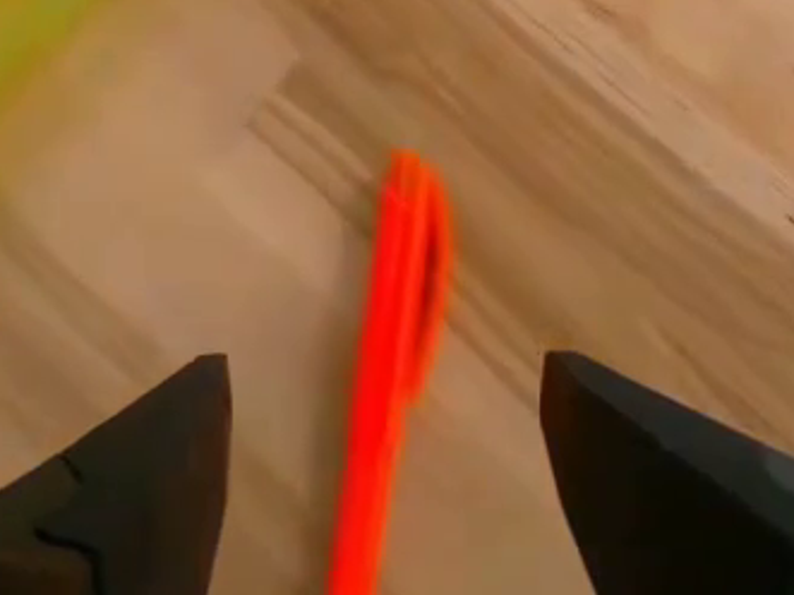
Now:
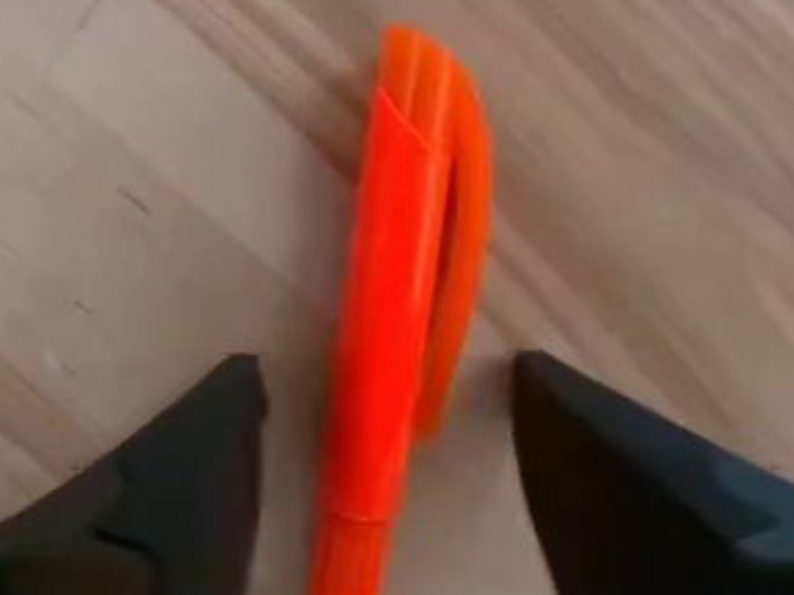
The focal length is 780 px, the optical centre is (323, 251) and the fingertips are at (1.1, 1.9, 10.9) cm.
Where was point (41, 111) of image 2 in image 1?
[193, 200]
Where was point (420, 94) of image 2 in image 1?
[411, 188]
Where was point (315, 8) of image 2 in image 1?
[352, 143]
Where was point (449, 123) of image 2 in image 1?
[428, 206]
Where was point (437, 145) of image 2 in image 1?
[421, 218]
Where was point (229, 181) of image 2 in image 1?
[296, 241]
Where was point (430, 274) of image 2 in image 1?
[418, 296]
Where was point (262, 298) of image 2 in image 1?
[313, 310]
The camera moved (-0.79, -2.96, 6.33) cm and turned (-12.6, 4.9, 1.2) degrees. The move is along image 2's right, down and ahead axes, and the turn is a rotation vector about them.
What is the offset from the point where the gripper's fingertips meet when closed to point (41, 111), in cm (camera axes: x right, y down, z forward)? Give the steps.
Same point in image 1: (193, 200)
Lens distortion: small
Corrected for the turn = (193, 200) rotated by (12.6, -4.9, -1.2) degrees = (113, 23)
Parallax in y = 23 − 111 = -88 px
Pixels from centre = 23 − 251 = -228 px
Depth = (focal length × move down − pixels from centre × move ahead) / parallax = (780 × (-2.96) − (-228) × 6.33) / (-88) = (-2308.8 − (-1443.24)) / (-88) = -865.56 / (-88) = 9.8 cm
Right of the camera = (x − centre x) × depth / focal length = (41 − 323) × 9.8 / 780 = -3.5 cm
Down from the camera = (y − centre y) × depth / focal length = (111 − 251) × 9.8 / 780 = -1.8 cm
From the fingertips = (right, down, depth) − fingertips = (-3.5, -1.8, 9.8) − (1.1, 1.9, 10.9) = (-4.6, -3.7, -1.1) cm
Is that point where the fingertips would close? no
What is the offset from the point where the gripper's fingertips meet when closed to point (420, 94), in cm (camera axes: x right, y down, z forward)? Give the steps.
Same point in image 1: (411, 188)
Lens distortion: small
Corrected for the turn = (411, 188) rotated by (12.6, -4.9, -1.2) degrees = (343, 9)
Parallax in y = 9 − 94 = -85 px
Pixels from centre = 9 − 251 = -242 px
Depth = (focal length × move down − pixels from centre × move ahead) / parallax = (780 × (-2.96) − (-242) × 6.33) / (-85) = (-2308.8 − (-1531.86)) / (-85) = -776.94 / (-85) = 9.1 cm
Right of the camera = (x − centre x) × depth / focal length = (420 − 323) × 9.1 / 780 = 1.1 cm
Down from the camera = (y − centre y) × depth / focal length = (94 − 251) × 9.1 / 780 = -1.8 cm
From the fingertips = (right, down, depth) − fingertips = (1.1, -1.8, 9.1) − (1.1, 1.9, 10.9) = (0.0, -3.7, -1.8) cm
Is that point where the fingertips would close? no
